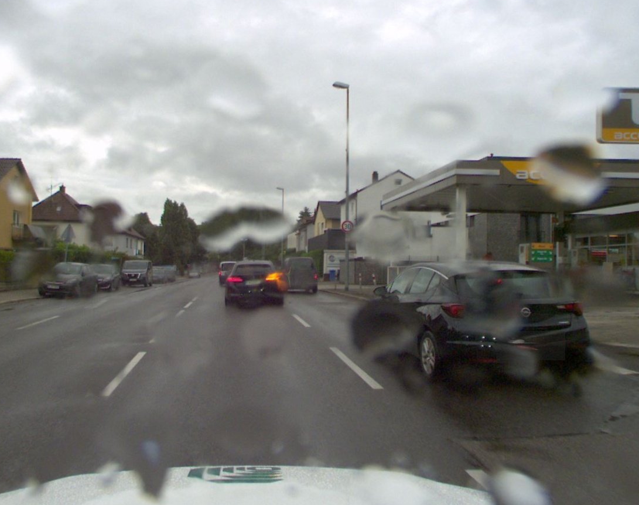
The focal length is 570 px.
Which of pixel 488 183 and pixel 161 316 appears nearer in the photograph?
pixel 161 316

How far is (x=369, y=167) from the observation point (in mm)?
28273

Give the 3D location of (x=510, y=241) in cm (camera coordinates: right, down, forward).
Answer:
(1196, -73, 3974)

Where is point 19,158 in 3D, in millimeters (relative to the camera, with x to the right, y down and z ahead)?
(-23353, -7177, 40630)

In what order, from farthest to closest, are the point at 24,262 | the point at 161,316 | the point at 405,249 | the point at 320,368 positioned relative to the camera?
the point at 405,249
the point at 24,262
the point at 161,316
the point at 320,368

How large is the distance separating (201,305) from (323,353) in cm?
1029

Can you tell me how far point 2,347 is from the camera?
9061mm

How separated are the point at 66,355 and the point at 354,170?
21.6m

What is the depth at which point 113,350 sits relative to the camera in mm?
8926

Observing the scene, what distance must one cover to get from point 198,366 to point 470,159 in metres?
17.8

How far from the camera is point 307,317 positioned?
46.8ft

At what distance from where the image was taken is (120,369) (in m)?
7.45

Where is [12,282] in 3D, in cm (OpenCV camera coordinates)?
(-1428, 138, 2426)

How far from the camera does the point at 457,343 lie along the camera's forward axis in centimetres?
640

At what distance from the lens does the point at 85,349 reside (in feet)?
29.5

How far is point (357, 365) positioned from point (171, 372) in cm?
251

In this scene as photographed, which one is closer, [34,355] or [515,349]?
[515,349]

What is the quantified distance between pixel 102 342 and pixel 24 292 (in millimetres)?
16435

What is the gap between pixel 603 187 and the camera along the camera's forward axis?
84.7 feet

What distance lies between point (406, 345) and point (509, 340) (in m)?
2.02

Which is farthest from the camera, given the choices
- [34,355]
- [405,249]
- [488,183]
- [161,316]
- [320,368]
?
[405,249]

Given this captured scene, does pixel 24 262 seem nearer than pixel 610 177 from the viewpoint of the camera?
No

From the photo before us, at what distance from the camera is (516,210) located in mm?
34483
